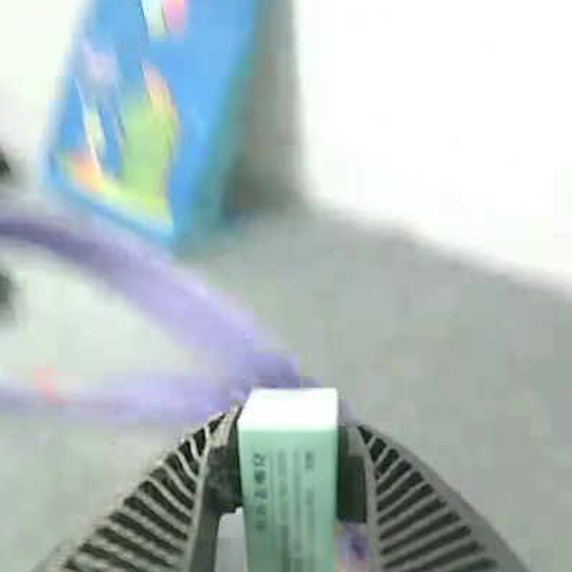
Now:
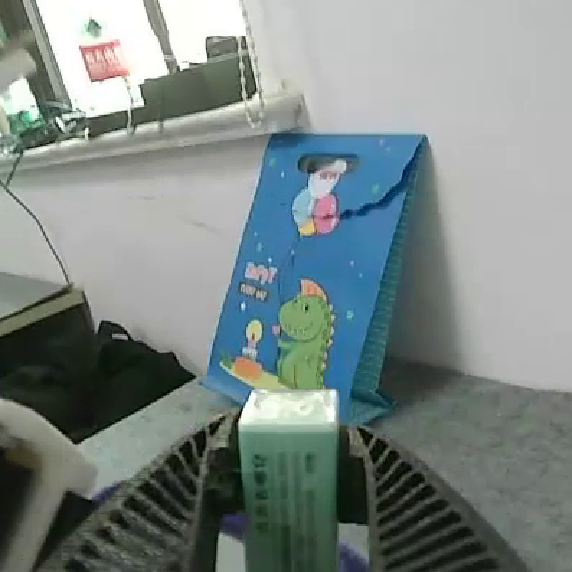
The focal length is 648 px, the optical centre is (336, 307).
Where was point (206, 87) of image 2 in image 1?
out of view
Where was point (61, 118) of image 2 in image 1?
out of view
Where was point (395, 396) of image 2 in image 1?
[238, 213]
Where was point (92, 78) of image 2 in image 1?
out of view
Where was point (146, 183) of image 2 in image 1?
out of view
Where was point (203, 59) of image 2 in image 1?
out of view
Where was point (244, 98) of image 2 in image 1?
out of view
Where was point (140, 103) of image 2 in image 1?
out of view
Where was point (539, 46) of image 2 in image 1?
out of view
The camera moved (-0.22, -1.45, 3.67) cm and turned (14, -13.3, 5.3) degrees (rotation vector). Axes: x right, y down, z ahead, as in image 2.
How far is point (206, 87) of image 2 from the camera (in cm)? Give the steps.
Match in image 1: out of view, so can't triangulate
Depth ≈ 69.7 cm
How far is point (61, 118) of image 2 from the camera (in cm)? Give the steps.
Match in image 1: out of view, so can't triangulate
Depth ≈ 110.3 cm
